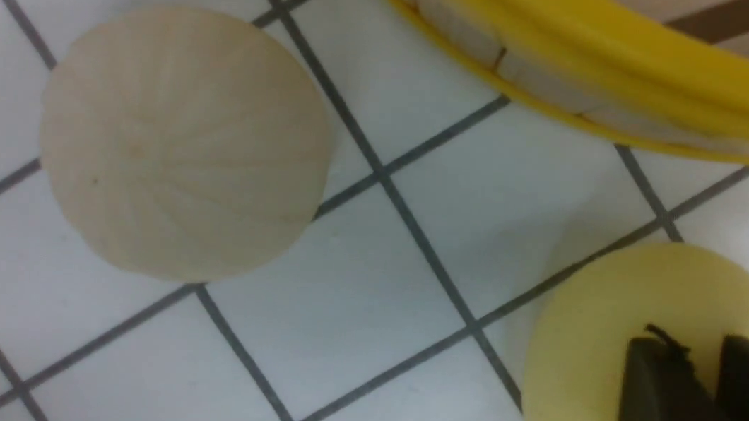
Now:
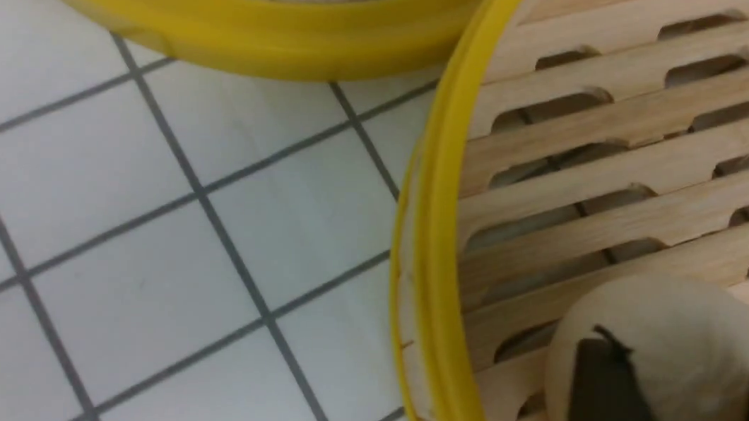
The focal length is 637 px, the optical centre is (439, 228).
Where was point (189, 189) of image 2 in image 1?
out of view
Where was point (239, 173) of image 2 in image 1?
out of view
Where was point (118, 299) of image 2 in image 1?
out of view
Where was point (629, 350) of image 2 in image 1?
on the gripper
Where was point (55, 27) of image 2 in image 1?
out of view
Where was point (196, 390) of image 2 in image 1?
out of view
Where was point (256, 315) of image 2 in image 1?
out of view
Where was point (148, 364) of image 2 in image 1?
out of view
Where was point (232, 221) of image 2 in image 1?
out of view
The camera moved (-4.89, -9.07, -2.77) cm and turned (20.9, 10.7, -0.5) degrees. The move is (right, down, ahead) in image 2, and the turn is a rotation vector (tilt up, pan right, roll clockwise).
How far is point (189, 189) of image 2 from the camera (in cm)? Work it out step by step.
Same point in image 1: out of view, so can't triangulate
Depth ≈ 17.7 cm
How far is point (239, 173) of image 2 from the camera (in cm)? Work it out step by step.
Same point in image 1: out of view, so can't triangulate
Depth ≈ 18.0 cm
